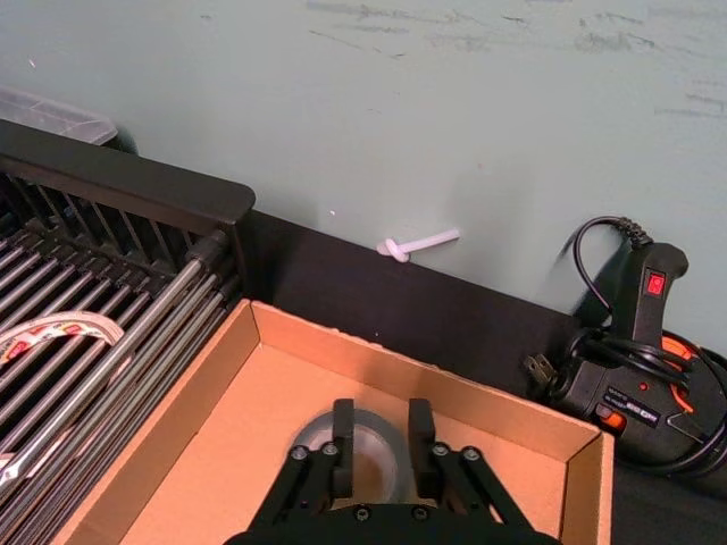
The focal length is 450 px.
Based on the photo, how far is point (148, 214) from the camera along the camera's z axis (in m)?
0.253

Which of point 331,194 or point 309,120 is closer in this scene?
point 309,120

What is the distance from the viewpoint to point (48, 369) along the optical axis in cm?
25.3

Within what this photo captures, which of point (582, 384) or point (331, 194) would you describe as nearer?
point (582, 384)

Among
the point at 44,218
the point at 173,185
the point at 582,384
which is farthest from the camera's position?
the point at 44,218

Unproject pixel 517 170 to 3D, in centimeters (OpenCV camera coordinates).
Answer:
(8.7, -6.3, 25.8)

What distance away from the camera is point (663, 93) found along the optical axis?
0.660 ft

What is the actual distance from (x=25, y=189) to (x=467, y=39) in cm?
29.5

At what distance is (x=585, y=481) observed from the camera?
0.205 m

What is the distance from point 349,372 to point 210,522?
10.3 cm

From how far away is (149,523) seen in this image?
21.3 centimetres

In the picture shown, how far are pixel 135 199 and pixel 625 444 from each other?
287 mm

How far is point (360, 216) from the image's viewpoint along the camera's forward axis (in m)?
0.339

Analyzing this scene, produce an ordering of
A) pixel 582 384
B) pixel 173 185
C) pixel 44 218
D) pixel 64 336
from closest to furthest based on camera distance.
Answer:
pixel 582 384, pixel 173 185, pixel 64 336, pixel 44 218

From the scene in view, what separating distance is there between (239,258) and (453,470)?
159 millimetres

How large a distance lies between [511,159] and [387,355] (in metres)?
0.132

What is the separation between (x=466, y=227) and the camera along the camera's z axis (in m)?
0.303

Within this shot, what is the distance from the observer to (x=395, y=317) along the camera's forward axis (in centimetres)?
30.2

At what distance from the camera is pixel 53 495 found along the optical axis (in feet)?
0.575

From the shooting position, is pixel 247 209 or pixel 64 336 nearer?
pixel 247 209

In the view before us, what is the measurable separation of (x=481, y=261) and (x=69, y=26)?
0.355 metres

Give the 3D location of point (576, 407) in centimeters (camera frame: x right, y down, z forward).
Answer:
(10.4, 6.3, 22.0)

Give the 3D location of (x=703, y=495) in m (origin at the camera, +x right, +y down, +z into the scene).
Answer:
(0.171, 0.110, 0.224)
